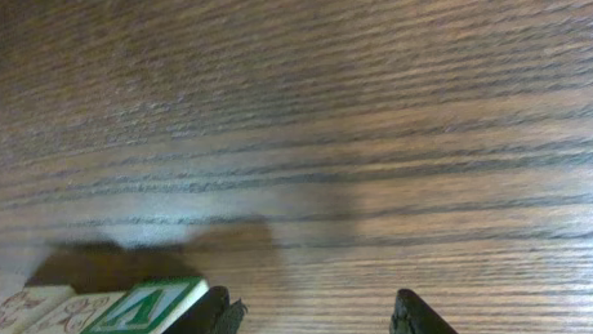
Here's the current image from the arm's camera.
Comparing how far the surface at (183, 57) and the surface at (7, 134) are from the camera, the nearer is the surface at (183, 57).
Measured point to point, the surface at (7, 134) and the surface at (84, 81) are 4.3 centimeters apart.
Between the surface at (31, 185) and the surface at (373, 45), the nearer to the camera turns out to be the surface at (373, 45).
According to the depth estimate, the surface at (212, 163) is 12.5 centimeters from the camera.
